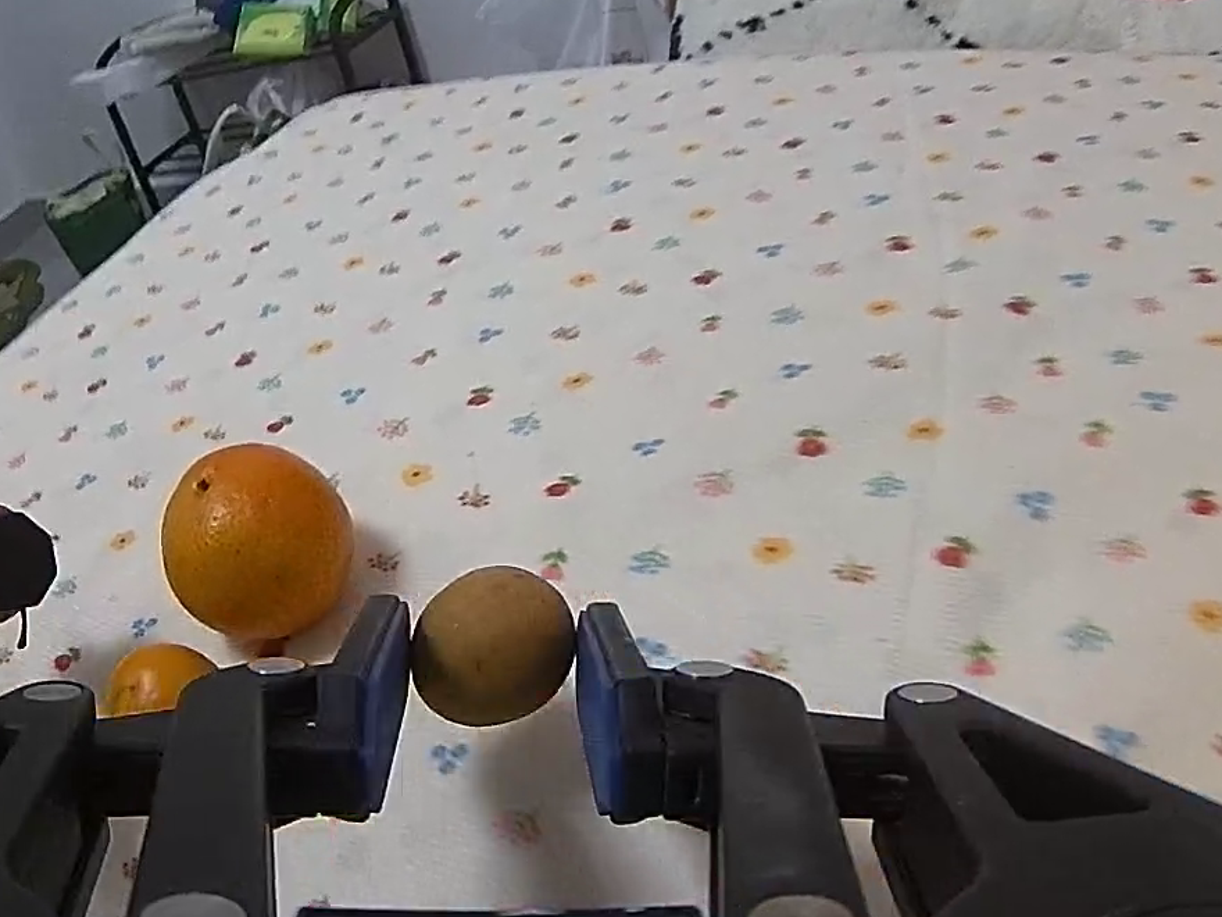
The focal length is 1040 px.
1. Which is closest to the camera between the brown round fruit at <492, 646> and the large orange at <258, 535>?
It looks like the brown round fruit is nearer.
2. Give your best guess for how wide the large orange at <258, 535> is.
The large orange at <258, 535>: about 0.042 m.
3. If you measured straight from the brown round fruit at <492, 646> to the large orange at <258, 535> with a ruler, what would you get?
About 0.085 m.
